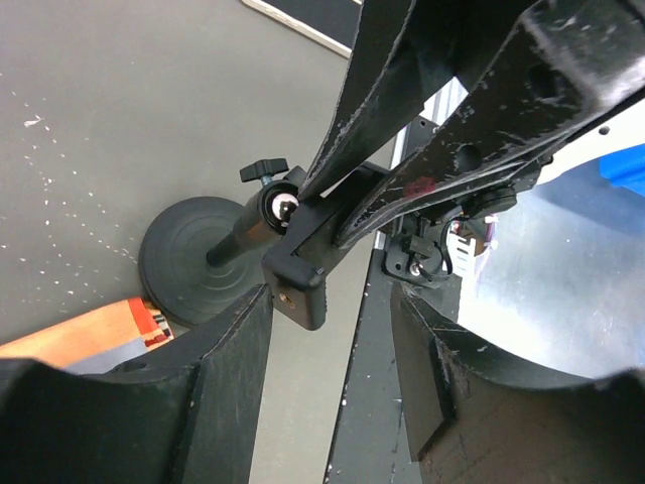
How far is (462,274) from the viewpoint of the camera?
442 mm

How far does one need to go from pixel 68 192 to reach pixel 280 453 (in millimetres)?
268

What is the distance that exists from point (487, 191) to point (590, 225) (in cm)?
36.1

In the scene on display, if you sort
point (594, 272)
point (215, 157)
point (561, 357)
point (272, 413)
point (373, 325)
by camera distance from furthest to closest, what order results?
point (594, 272)
point (561, 357)
point (373, 325)
point (215, 157)
point (272, 413)

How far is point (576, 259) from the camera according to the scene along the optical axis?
53.3 cm

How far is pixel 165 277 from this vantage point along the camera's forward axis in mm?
303

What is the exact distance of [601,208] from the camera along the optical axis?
58.4 centimetres

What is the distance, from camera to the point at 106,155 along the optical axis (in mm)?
320

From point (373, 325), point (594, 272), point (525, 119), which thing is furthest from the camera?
point (594, 272)

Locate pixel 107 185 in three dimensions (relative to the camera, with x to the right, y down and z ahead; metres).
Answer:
(-0.178, -0.046, 0.315)

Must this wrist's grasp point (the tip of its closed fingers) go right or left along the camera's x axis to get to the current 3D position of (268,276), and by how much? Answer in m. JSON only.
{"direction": "left", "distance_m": 0.023}

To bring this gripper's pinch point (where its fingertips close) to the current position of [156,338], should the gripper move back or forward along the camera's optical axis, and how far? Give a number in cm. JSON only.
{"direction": "forward", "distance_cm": 14.1}

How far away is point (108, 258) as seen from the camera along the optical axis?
0.303 metres

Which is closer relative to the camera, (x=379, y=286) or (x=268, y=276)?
(x=268, y=276)

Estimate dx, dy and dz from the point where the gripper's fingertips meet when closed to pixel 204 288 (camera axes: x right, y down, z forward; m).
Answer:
(-0.099, 0.017, 0.162)

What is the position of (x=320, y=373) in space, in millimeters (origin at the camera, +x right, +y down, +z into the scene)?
(-6, 117, 352)

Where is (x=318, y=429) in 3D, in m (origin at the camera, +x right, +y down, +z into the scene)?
(-0.008, 0.162, 0.340)

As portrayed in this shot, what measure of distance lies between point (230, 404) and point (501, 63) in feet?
0.308

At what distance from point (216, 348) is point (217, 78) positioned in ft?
1.160

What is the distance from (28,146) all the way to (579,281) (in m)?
0.625

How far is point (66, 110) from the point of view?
31.4 centimetres

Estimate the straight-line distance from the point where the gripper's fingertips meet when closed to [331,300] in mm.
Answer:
226

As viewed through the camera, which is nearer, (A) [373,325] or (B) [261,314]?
(B) [261,314]

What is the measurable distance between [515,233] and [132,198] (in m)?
0.436

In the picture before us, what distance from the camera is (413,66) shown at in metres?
0.113

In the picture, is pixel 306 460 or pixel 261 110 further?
pixel 261 110

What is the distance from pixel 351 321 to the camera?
1.235 ft
